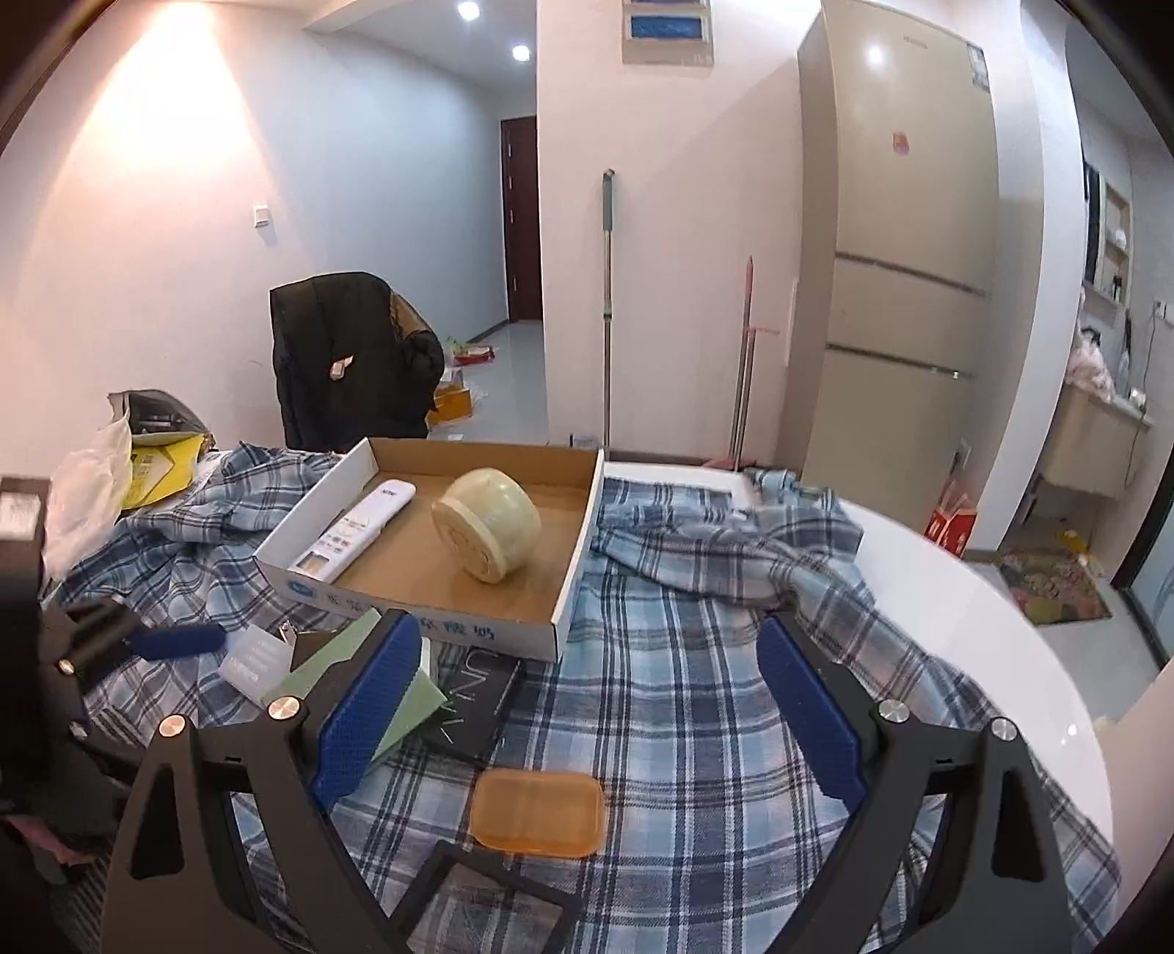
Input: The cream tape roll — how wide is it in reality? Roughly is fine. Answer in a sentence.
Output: Edge to edge, the cream tape roll spans 61 millimeters.
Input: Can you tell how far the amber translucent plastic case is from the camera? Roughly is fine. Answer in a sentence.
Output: From the look of it, the amber translucent plastic case is 175 millimeters from the camera.
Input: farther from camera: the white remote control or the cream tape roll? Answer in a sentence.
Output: As for the white remote control and the cream tape roll, the farther away is the white remote control.
